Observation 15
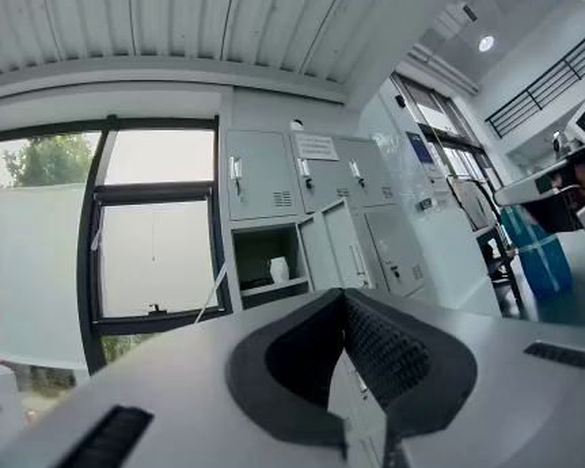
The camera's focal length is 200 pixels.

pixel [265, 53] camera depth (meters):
1.39
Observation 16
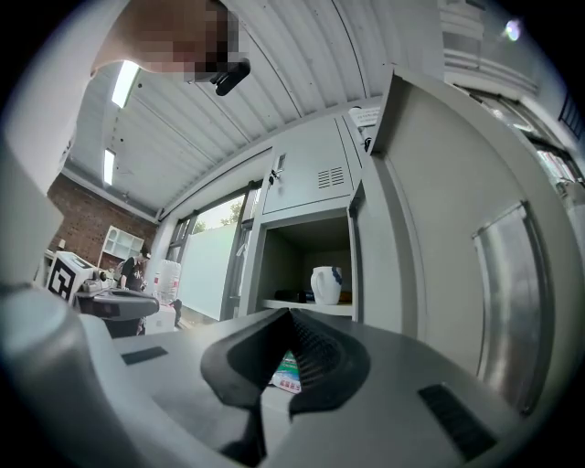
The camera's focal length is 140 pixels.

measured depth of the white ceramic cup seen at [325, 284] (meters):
0.31
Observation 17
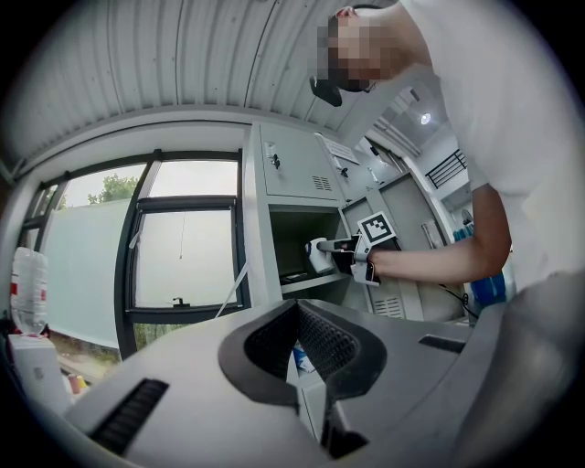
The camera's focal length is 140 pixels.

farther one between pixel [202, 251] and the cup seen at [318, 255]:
pixel [202, 251]
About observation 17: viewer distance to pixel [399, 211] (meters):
0.32
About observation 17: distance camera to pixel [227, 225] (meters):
1.02
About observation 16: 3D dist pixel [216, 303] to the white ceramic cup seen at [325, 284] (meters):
1.61
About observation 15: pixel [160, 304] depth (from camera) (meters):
1.23
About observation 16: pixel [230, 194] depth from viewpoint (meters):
2.16
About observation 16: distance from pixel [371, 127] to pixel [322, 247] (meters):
0.49
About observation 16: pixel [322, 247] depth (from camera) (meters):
0.60
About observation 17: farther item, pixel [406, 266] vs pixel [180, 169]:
pixel [180, 169]
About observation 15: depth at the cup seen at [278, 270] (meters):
0.82
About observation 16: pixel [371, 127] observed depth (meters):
0.33
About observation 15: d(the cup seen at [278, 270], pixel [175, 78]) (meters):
1.67
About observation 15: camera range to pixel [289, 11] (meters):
1.02
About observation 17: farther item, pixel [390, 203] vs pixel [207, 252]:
pixel [207, 252]
